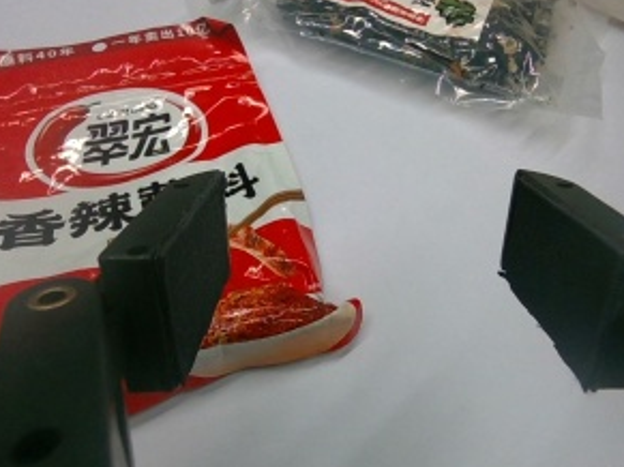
The spot at (x=91, y=223) further away than the spot at (x=88, y=322)? Format: JSON
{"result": true}
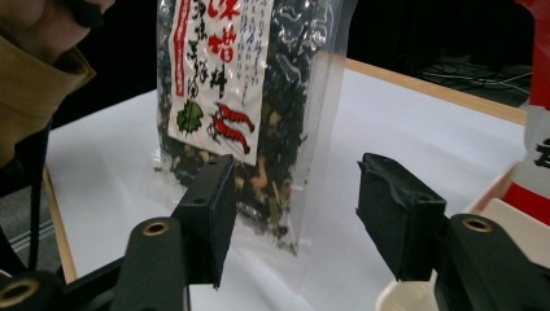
The spot at (x=278, y=97) further away than the spot at (x=406, y=73)? Format: JSON
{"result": false}
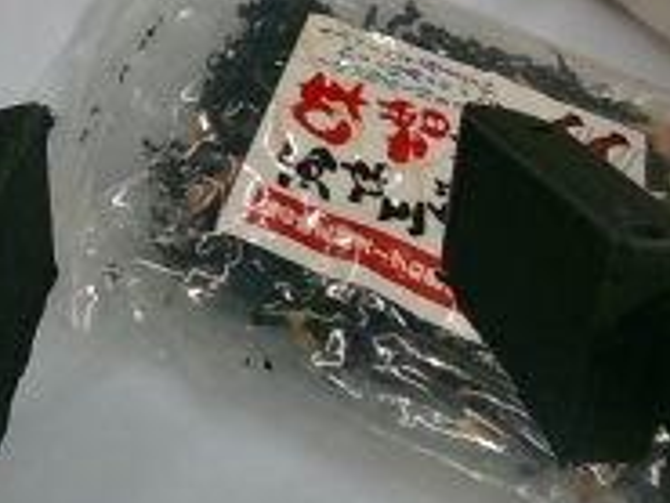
The spot at (x=411, y=410) further away than the spot at (x=153, y=56)? Format: JSON
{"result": false}
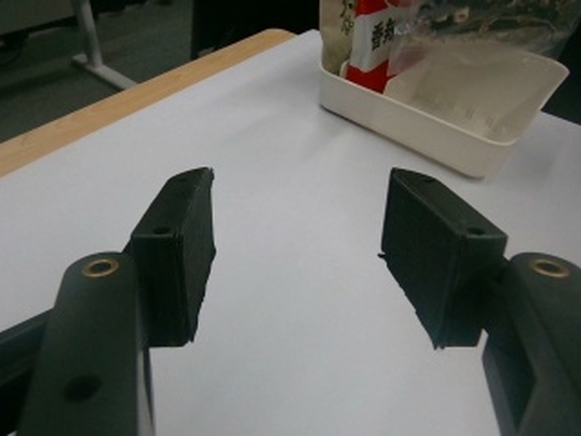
The spot at (x=106, y=264) further away than the spot at (x=569, y=208)? Format: JSON
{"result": false}
